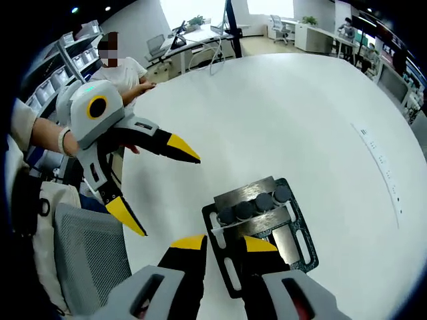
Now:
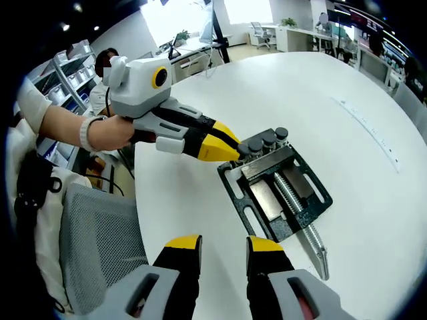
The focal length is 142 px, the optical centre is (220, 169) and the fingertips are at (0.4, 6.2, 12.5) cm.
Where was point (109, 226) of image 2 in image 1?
[98, 244]
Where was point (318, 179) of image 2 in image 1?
[310, 237]
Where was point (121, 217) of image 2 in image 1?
[109, 234]
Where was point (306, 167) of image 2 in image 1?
[301, 222]
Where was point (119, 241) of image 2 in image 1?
[107, 258]
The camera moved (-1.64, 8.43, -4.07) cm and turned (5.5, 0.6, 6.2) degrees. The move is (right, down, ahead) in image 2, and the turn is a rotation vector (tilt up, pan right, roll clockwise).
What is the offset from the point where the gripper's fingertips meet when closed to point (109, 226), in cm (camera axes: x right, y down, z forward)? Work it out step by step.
Match in image 1: (98, 244)
Lens distortion: too large to triangulate
Depth by eye: about 19.6 cm
Right of the camera: about -21.6 cm
Down from the camera: about 11.1 cm
Offset = (right, down, depth) - fingertips = (-21.6, 11.1, 19.6) - (0.4, 6.2, 12.5) = (-22.0, 4.9, 7.1) cm
Between the fingers? no
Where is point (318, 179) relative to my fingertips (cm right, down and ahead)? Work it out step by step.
Match in image 1: (310, 237)
Lens distortion: too large to triangulate
Depth by eye: about 18.8 cm
Right of the camera: about 15.7 cm
Down from the camera: about 1.7 cm
Offset = (right, down, depth) - fingertips = (15.7, 1.7, 18.8) - (0.4, 6.2, 12.5) = (15.3, -4.5, 6.3) cm
Between the fingers? no
